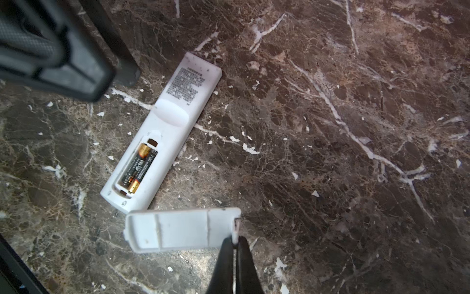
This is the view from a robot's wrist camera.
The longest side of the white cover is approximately 5.9 centimeters.
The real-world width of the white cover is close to 2.3 centimeters.
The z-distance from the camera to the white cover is 9.2 centimeters.
